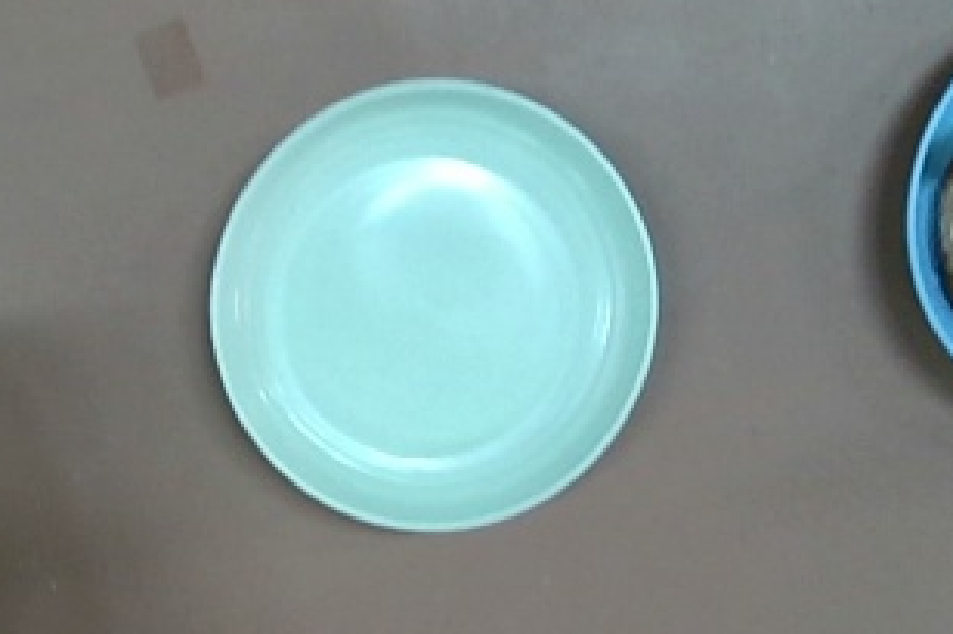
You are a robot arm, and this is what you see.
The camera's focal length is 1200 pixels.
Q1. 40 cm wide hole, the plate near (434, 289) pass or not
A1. Yep

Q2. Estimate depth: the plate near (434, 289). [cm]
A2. 54.8 cm

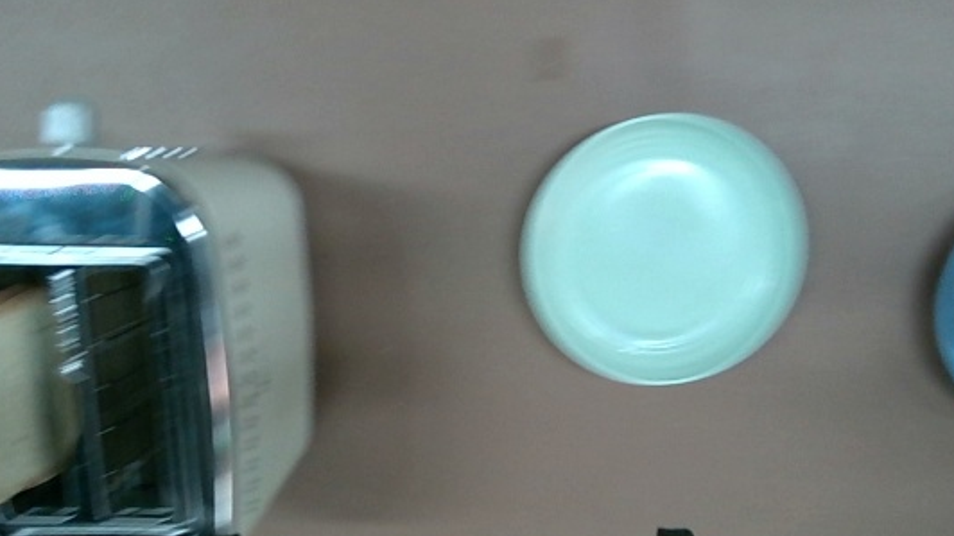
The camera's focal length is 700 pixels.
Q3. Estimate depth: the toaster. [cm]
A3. 34.4 cm

